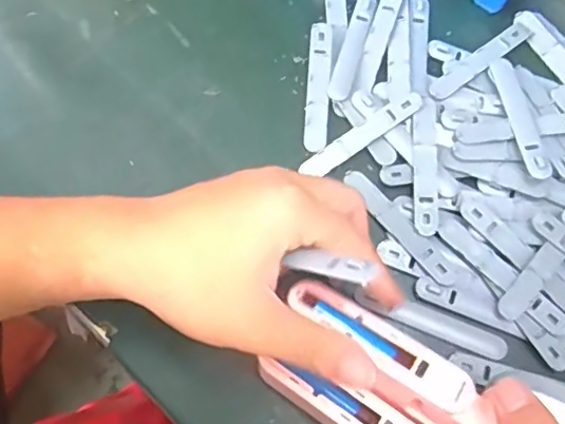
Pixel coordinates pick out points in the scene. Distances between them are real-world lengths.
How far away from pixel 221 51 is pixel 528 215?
23.9 centimetres

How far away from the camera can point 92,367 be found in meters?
1.06

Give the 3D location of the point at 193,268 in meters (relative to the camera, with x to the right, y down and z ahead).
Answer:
(-0.042, 0.027, 0.277)

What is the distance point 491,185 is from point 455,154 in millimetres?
30

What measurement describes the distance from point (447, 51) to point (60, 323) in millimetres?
938

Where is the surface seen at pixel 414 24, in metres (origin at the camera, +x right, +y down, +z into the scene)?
(0.095, -0.136, 0.427)

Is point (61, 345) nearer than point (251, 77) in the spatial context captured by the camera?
No

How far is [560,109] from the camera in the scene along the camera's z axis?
39.6 cm

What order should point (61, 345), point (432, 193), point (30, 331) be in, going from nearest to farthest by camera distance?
point (432, 193), point (30, 331), point (61, 345)

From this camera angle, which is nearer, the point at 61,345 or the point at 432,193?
the point at 432,193

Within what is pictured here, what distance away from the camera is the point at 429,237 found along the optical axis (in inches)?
14.54

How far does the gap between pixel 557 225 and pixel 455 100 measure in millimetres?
105

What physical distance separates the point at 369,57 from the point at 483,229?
0.14m

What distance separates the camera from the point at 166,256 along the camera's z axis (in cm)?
27.6

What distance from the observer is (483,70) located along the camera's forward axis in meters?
0.41

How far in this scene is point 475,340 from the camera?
1.172 feet

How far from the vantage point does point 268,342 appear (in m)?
0.27

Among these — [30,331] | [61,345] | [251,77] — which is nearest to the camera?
[251,77]

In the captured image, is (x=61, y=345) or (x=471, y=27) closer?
(x=471, y=27)

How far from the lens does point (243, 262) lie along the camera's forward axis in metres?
0.28

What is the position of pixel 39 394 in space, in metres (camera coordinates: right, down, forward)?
(-0.425, 0.320, 1.032)

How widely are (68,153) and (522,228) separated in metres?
0.30

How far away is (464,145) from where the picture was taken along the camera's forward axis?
1.277ft
